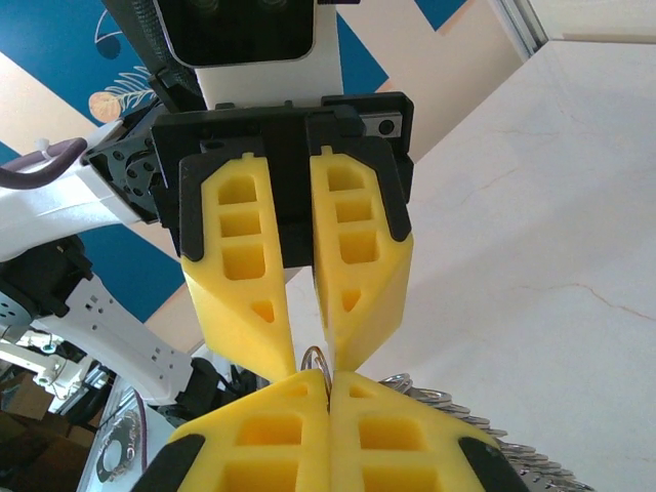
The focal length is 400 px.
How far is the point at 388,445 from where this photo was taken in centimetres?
7.2

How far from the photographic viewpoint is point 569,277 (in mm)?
397

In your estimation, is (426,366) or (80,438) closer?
(426,366)

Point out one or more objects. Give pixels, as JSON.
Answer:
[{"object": "keyring", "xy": [316, 359]}]

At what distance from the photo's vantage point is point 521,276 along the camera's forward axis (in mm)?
436

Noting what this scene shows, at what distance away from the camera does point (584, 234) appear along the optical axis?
0.414m

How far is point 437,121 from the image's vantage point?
2.555 ft

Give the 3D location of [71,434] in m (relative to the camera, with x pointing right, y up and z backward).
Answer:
(-1.640, -1.211, -2.566)

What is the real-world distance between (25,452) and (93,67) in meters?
2.907

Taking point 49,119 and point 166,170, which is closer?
point 166,170

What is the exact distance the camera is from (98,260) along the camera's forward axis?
0.780 m

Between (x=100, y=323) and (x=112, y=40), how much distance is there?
453 millimetres

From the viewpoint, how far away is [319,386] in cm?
8.1

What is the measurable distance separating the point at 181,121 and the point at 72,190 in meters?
0.176

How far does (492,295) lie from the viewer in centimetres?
44.8

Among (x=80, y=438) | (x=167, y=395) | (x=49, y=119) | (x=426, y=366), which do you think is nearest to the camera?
(x=426, y=366)

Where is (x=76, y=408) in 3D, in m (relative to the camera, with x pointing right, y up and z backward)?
(-0.855, -0.557, -1.366)

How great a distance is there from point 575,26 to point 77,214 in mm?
738
